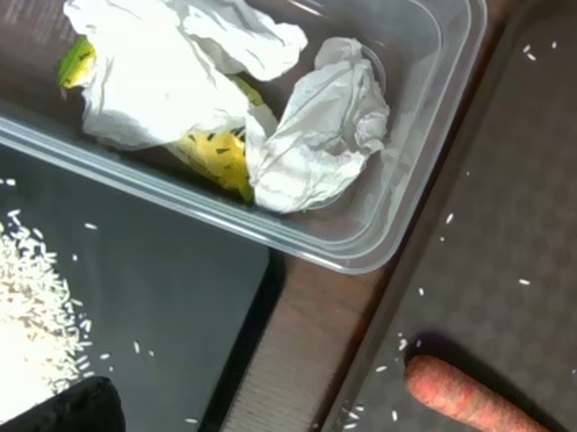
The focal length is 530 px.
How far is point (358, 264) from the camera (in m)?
0.214
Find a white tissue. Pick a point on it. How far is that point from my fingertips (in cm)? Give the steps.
Where the fingertips would meet: at (361, 403), depth ≈ 9.5 cm
White tissue: at (306, 162), depth ≈ 26.0 cm
Ahead = object depth - fingertip depth = 26.0 - 9.5 = 16.5 cm
Right of the fingertips ≈ -2.8 cm
Down from the fingertips ≈ -5.9 cm
Distance = √(ahead² + right² + down²) = √(16.5² + (-2.8)² + (-5.9)²) = 17.7 cm
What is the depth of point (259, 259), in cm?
30.1
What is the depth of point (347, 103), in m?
0.272
